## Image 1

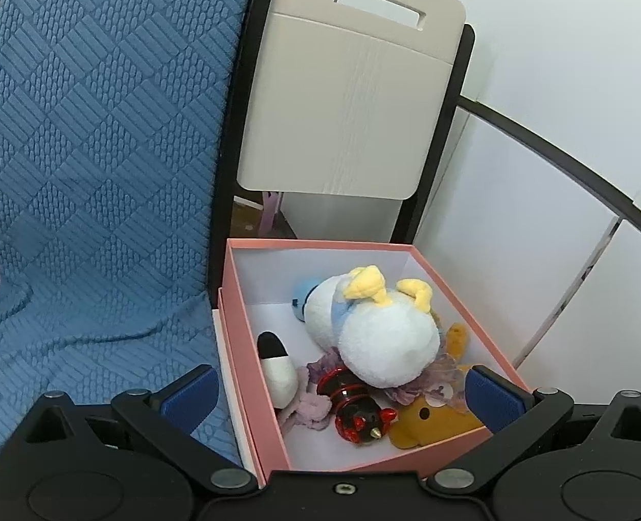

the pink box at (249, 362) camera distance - 15 inches
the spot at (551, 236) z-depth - 19 inches
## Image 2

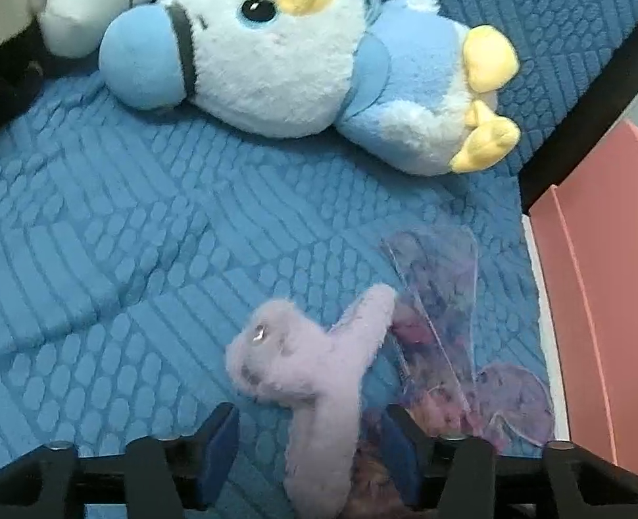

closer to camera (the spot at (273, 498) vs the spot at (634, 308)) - The spot at (273, 498)
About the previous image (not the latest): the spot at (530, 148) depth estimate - 20 inches
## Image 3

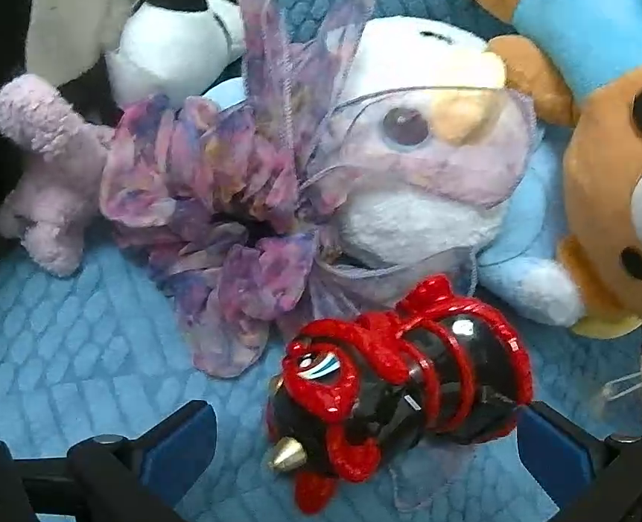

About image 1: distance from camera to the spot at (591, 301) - 17 inches
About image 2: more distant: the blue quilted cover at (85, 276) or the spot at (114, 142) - The spot at (114, 142)
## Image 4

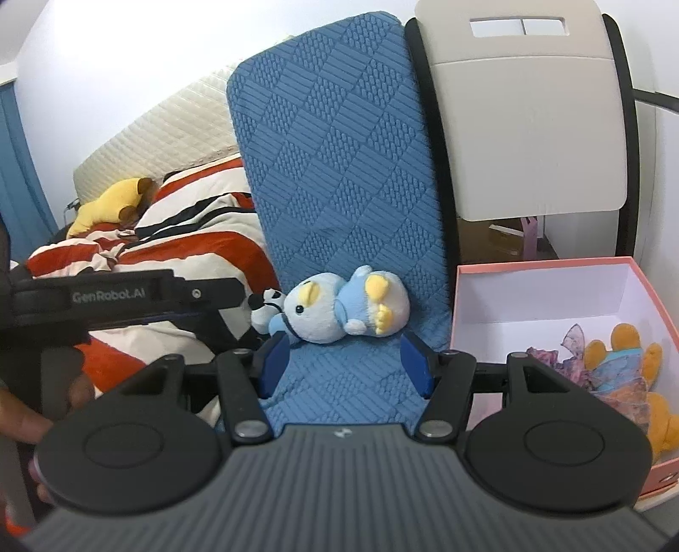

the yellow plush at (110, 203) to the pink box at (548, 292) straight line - 65 inches
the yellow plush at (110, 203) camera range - 46 inches
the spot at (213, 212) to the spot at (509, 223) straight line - 37 inches
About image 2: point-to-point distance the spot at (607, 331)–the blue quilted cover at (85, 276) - 12 inches
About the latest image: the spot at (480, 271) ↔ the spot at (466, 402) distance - 16 inches
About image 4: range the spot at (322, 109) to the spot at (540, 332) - 20 inches
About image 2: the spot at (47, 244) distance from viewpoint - 8 inches
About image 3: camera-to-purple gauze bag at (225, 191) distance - 8 inches
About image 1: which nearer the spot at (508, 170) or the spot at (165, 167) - The spot at (165, 167)
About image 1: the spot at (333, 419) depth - 18 inches
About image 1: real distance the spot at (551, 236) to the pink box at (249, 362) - 17 inches
